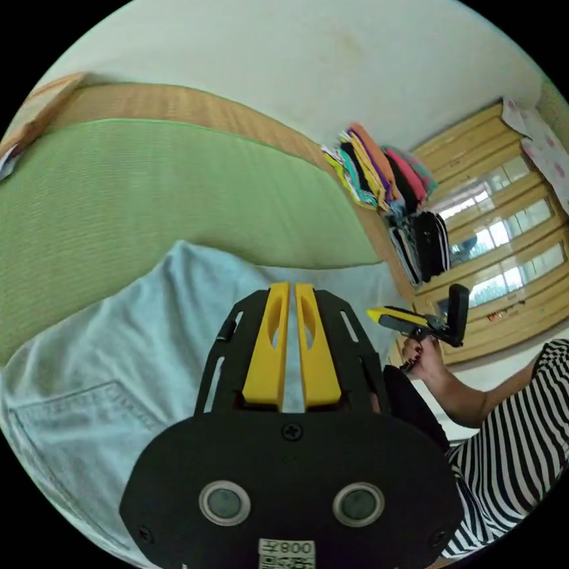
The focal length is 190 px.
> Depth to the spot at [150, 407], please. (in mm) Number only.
102
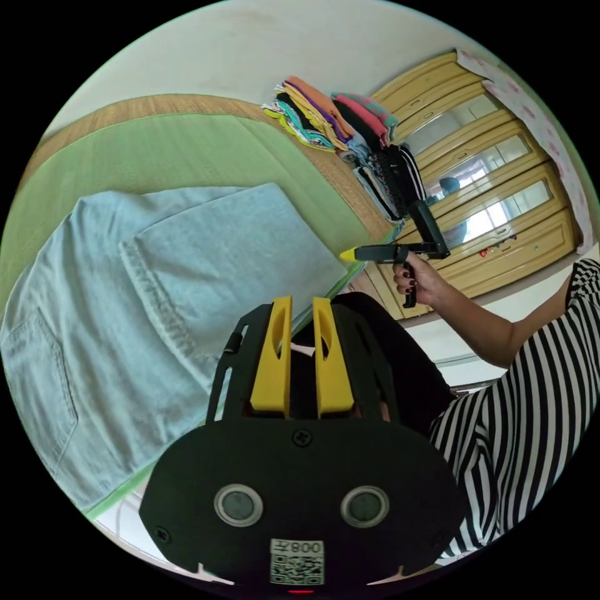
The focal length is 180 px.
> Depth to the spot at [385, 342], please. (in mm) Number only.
250
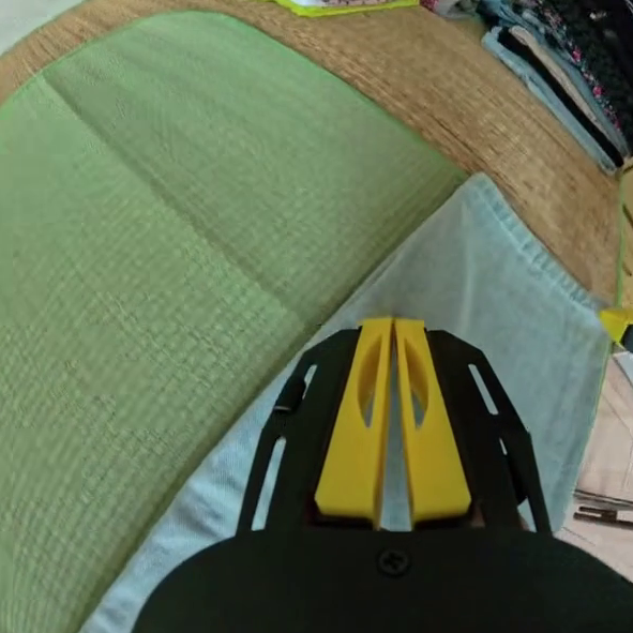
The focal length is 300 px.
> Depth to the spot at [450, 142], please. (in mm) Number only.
202
